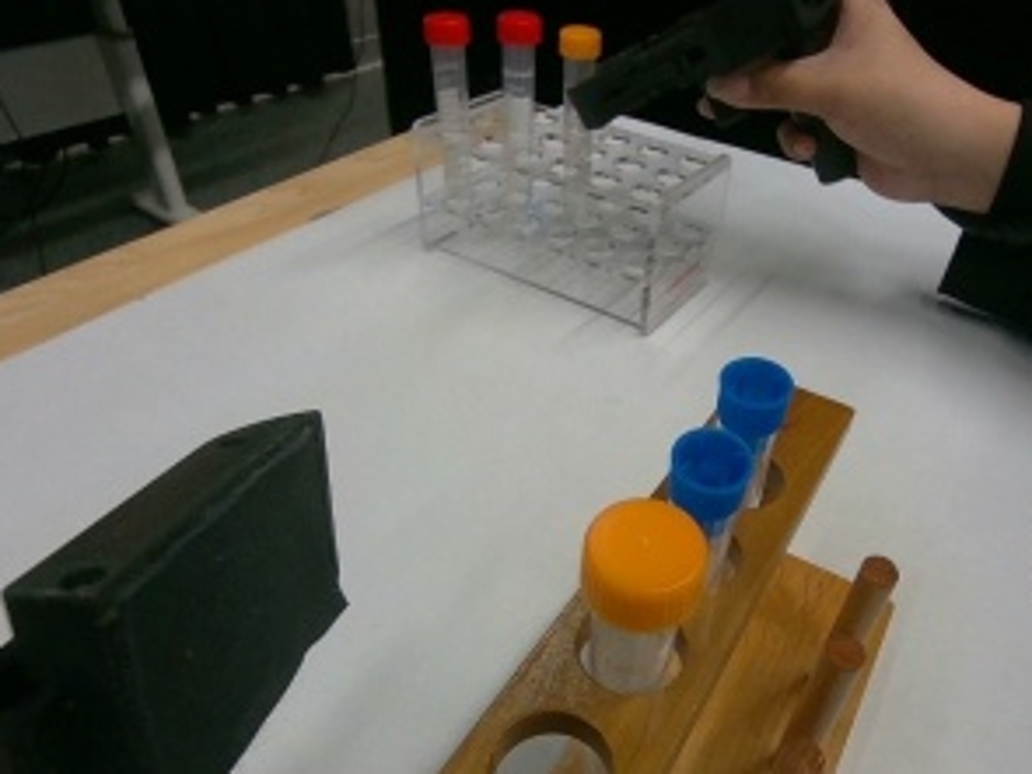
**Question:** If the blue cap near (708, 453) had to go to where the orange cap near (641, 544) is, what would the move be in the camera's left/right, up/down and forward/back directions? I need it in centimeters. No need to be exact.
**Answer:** left by 1, down by 1 and back by 3

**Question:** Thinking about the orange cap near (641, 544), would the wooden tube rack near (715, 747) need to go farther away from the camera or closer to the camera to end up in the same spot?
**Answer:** closer

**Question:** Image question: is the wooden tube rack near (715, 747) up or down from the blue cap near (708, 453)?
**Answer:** down

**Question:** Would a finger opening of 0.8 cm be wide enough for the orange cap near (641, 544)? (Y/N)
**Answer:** N.

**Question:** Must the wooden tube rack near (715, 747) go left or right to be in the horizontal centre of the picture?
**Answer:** left

